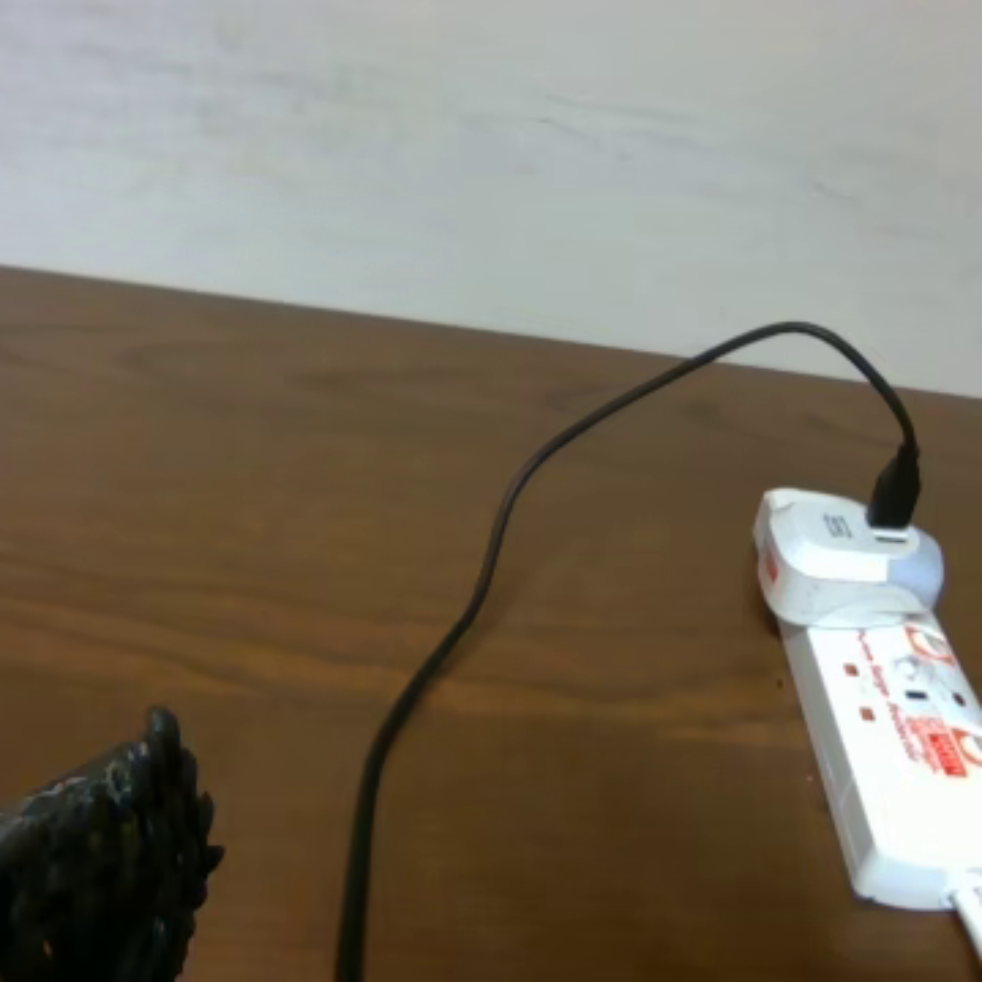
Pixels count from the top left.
<question>To centre the socket strip at 920,737 in a zoomed-in view, which direction should the view window pan, left or right?
1. left
2. right</question>
<answer>2</answer>
<question>If someone viewed this photo upside down, would the plug at 838,549 look lower than the socket strip at 920,737 to them?
1. no
2. yes</question>
<answer>2</answer>
<question>Sweeping your gaze up the frame from its lower edge, which would you notice first, the plug at 838,549 or the socket strip at 920,737?
1. the socket strip
2. the plug</question>
<answer>1</answer>
